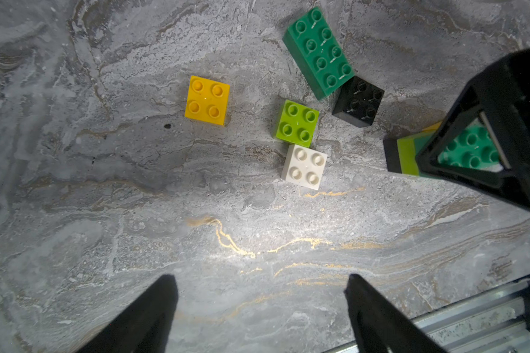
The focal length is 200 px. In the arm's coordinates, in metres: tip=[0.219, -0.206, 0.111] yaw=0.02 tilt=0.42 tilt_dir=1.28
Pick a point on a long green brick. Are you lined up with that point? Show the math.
Long green brick: pixel (318, 52)
Where the gripper would land: (247, 221)
Gap right in the image ≈ 0.060 m
Gap up in the image ≈ 0.142 m
Image right, in the arm's axes = (cos(yaw), sin(yaw)) = (cos(0.02), sin(0.02)) = (1.000, 0.020)
Image up, in the arm's axes = (-sin(yaw), cos(yaw)) = (-0.020, 1.000)
Move = gap right · image right + gap up · image up = 0.060 · (1.000, 0.020) + 0.142 · (-0.020, 1.000) = (0.057, 0.143) m
New position = tip + move = (0.219, -0.206) + (0.057, 0.143) = (0.276, -0.063) m
Length of the move = √(0.057² + 0.143²) = 0.154 m
Lined up (within 0.02 m)? 0.154 ≥ 0.02, so no
